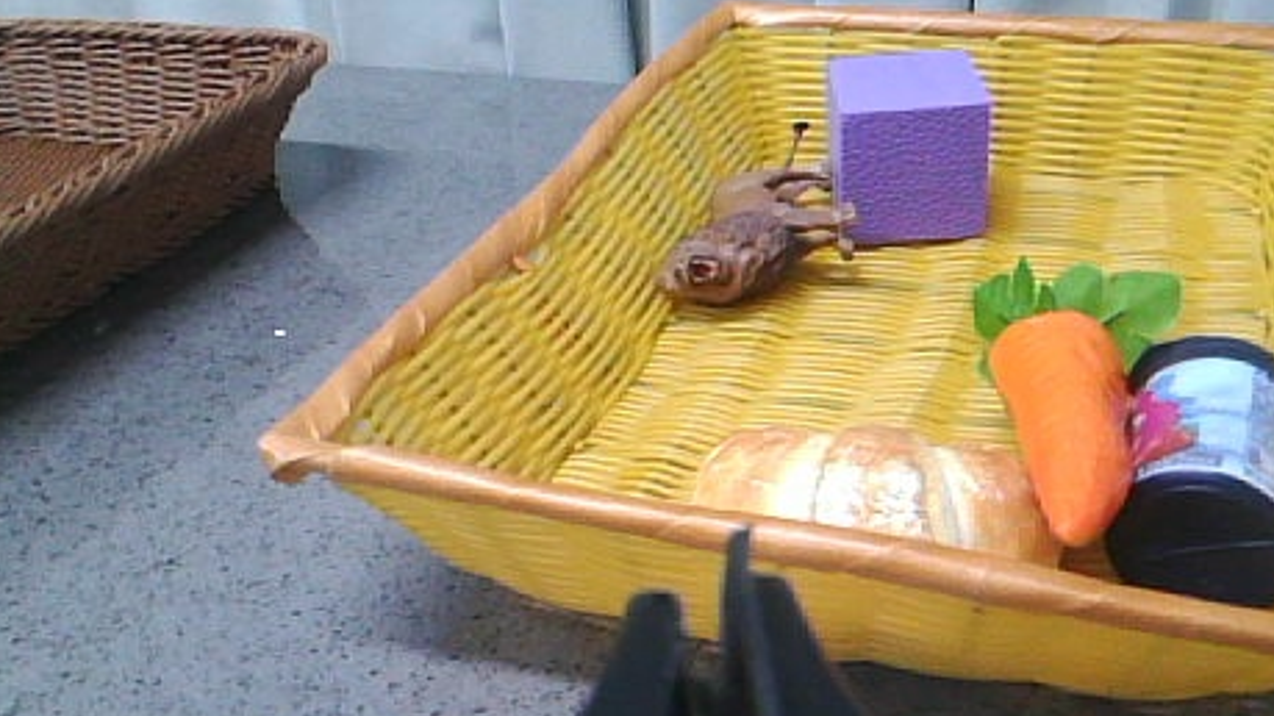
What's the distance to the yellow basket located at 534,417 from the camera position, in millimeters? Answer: 440 millimeters
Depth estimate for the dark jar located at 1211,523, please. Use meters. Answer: 0.345 meters
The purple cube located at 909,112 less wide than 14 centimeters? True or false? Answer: true
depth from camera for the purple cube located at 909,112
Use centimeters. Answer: 53.6 centimeters
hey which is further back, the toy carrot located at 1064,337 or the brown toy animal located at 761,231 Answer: the brown toy animal
